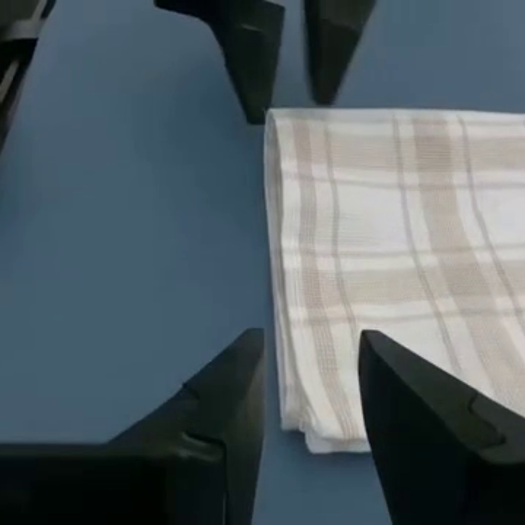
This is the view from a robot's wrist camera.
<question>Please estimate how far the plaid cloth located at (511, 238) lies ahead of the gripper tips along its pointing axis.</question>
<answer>12.1 centimeters</answer>
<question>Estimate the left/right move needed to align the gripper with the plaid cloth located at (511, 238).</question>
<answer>10.5 centimeters right</answer>
